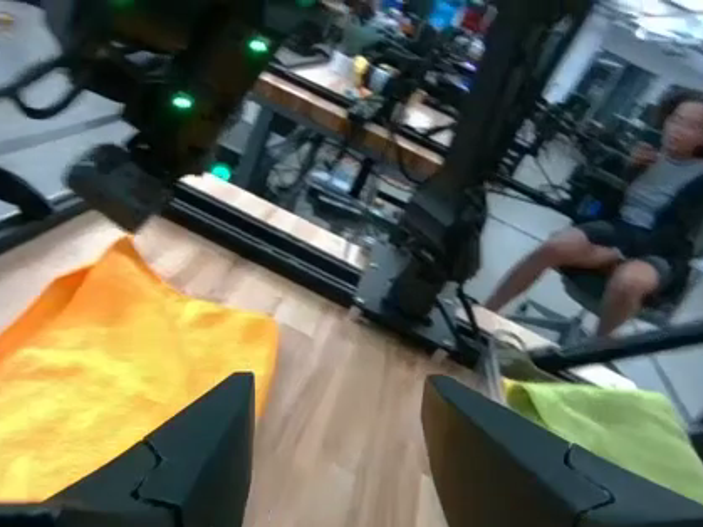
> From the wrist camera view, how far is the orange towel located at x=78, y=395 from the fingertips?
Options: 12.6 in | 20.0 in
12.6 in
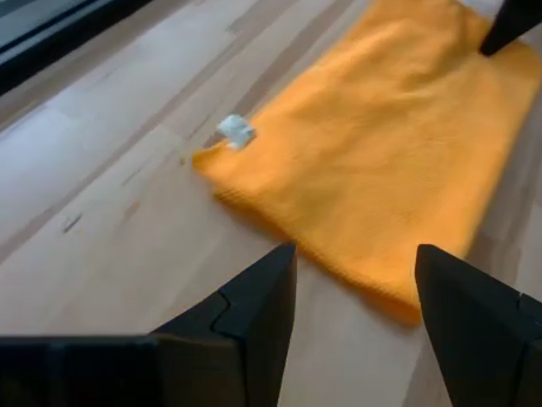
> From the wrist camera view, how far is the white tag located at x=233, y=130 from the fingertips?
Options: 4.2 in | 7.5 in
7.5 in
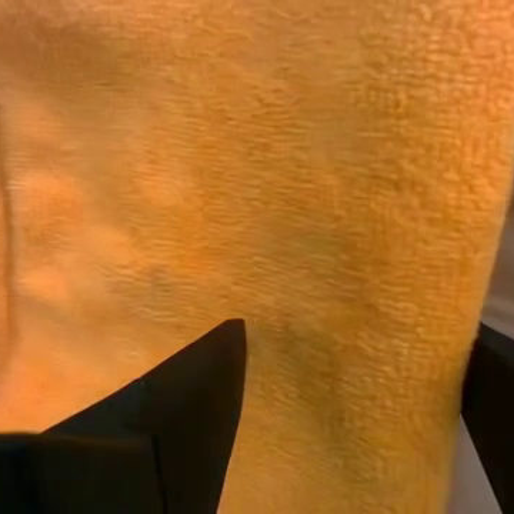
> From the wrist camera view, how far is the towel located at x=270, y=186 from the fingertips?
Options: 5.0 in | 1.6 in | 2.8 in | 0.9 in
1.6 in
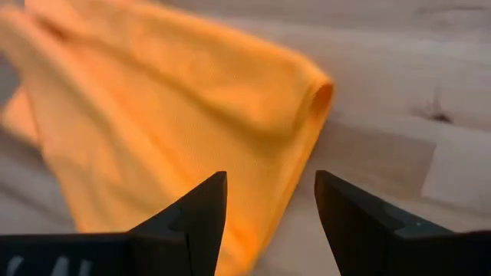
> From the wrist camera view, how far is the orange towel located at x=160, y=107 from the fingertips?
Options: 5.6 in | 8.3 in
5.6 in
